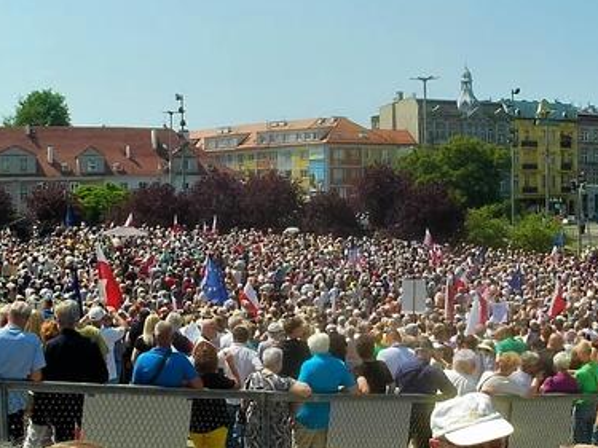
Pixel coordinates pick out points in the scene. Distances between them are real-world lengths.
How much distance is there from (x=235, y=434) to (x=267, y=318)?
7683 mm

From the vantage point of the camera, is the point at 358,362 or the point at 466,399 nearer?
the point at 466,399

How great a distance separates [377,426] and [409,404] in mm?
334

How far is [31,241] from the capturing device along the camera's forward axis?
185ft

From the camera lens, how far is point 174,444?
8.76 m

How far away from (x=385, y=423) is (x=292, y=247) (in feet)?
130

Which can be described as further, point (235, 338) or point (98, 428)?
point (235, 338)

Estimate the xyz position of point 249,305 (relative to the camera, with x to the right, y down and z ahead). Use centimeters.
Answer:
(-94, 155, 2396)

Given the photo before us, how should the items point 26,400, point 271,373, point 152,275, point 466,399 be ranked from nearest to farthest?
point 466,399
point 26,400
point 271,373
point 152,275

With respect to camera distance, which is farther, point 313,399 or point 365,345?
point 365,345

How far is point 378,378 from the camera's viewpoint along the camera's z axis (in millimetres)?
11229

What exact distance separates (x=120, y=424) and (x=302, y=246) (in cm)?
4233

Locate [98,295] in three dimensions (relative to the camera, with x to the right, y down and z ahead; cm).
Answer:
(-404, 144, 2521)

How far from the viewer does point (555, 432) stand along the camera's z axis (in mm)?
10622

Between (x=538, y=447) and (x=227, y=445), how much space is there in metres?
2.57

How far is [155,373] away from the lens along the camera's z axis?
969 cm

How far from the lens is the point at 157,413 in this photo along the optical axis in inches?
342

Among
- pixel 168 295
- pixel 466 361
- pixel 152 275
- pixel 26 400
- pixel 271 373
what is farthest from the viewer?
pixel 152 275

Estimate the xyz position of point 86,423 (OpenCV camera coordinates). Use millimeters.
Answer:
(-1421, 1338, 8363)

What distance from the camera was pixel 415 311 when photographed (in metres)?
24.3

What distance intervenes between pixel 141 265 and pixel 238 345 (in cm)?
2619

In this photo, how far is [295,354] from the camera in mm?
11815

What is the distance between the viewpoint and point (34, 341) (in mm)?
9210
